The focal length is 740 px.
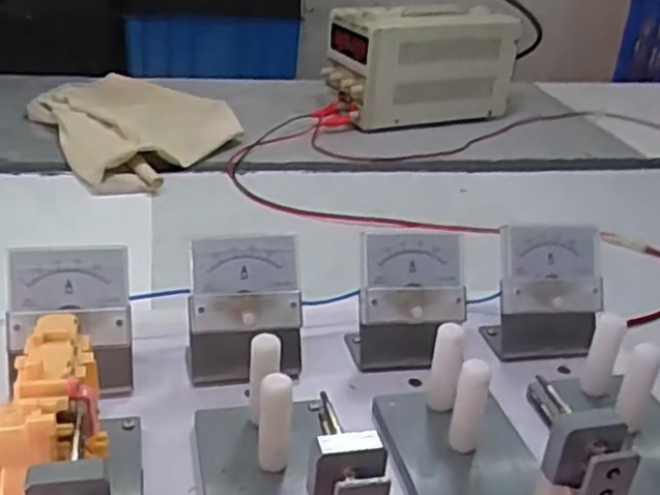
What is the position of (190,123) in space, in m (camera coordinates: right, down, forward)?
(-0.194, -0.172, 1.027)

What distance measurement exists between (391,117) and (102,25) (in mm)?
1342

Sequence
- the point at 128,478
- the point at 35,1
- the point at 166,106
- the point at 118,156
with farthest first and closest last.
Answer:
the point at 35,1, the point at 166,106, the point at 118,156, the point at 128,478

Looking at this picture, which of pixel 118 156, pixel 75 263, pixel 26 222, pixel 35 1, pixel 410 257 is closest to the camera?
pixel 75 263

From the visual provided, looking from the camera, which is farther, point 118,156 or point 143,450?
point 118,156

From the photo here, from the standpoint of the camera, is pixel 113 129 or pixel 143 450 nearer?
pixel 143 450

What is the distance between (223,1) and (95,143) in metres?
1.458

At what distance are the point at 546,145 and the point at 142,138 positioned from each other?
1.920ft

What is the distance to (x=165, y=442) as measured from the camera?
381mm

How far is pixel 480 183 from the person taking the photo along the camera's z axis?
0.921 m

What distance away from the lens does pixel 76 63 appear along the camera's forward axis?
84.53 inches

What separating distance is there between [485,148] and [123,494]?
2.885 ft

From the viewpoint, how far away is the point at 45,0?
2.038 m

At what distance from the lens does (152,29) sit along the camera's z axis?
7.022 ft

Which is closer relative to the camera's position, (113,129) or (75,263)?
(75,263)

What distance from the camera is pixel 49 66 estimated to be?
2.128 meters

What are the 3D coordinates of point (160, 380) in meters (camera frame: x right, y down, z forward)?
(-0.098, 0.077, 0.425)

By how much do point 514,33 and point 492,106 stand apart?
0.115 m

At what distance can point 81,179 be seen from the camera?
83.7cm

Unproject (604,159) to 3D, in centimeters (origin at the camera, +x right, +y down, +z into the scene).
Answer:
(40.6, -12.9, 111.5)

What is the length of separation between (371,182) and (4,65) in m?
1.553

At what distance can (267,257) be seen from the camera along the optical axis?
0.432m

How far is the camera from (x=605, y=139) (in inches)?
44.00
